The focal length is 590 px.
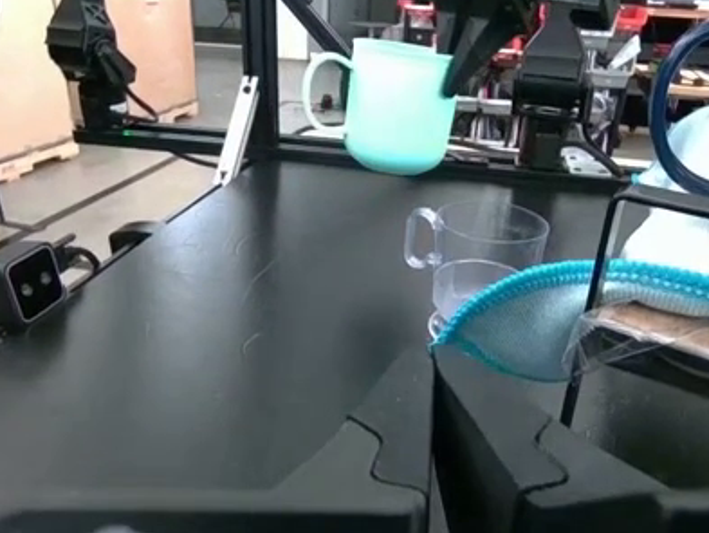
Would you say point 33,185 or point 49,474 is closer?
point 49,474

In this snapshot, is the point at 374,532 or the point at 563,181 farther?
the point at 563,181

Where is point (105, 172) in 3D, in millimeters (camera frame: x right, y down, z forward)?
(-1396, -527, 3294)

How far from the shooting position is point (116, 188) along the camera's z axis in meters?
3.059

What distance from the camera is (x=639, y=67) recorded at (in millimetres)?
2498

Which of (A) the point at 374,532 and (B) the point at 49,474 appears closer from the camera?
(A) the point at 374,532

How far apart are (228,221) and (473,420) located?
52.9 cm

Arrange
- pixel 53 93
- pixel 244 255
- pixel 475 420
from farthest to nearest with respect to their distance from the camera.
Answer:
1. pixel 53 93
2. pixel 244 255
3. pixel 475 420

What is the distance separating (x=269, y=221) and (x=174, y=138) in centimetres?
32.3

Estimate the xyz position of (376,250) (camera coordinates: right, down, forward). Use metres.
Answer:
(0.020, -0.015, 0.529)

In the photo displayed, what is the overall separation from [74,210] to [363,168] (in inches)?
94.96

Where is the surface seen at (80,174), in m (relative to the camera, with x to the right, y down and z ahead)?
(-1.514, -0.509, 3.243)

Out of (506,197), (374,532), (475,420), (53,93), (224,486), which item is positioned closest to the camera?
(374,532)

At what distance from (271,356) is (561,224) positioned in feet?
1.167

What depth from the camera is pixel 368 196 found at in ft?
2.152

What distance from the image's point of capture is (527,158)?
2.345ft

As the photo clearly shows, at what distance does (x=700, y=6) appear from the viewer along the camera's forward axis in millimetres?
3224

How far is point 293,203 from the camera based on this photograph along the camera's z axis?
63.2cm

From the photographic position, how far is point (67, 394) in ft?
1.115

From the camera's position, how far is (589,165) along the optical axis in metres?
0.716

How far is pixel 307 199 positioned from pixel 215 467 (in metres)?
0.387

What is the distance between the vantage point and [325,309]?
0.433m

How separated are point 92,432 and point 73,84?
0.659m
